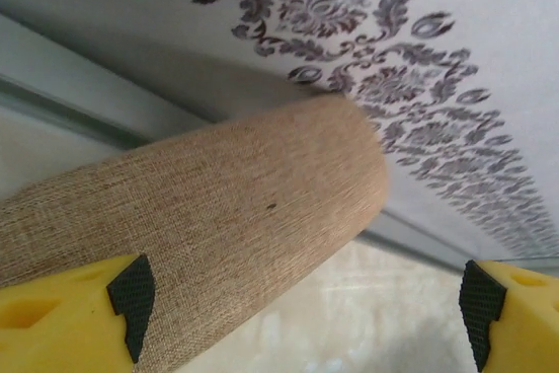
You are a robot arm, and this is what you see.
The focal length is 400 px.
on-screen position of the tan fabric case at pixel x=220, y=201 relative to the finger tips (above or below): above
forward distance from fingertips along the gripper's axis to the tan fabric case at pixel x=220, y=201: 3.0 cm
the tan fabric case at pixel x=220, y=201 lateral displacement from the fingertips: 2.6 cm left
